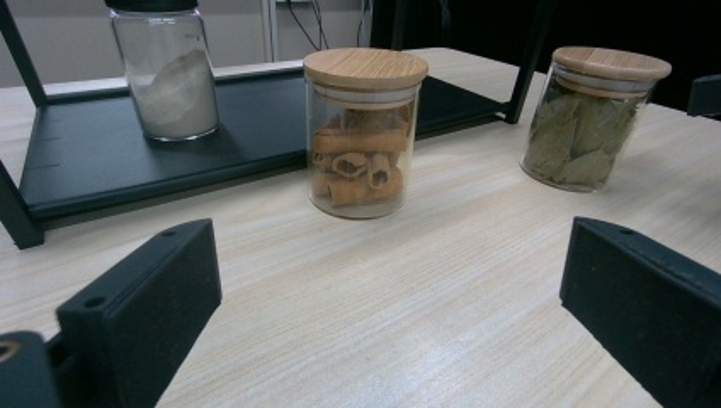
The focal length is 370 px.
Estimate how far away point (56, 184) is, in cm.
21.9
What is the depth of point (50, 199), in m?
0.206
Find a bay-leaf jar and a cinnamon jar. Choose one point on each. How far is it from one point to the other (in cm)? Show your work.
Bay-leaf jar: pixel (594, 116), depth ≈ 23.6 cm
Cinnamon jar: pixel (366, 131), depth ≈ 19.3 cm
Offset across the image ≈ 14.9 cm
Depth offset = 23.6 - 19.3 = 4.3 cm
Straight-line distance = √(offset across the image² + depth offset²) = √(14.9² + 4.3²) = 15.5 cm
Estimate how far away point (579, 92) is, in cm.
23.6
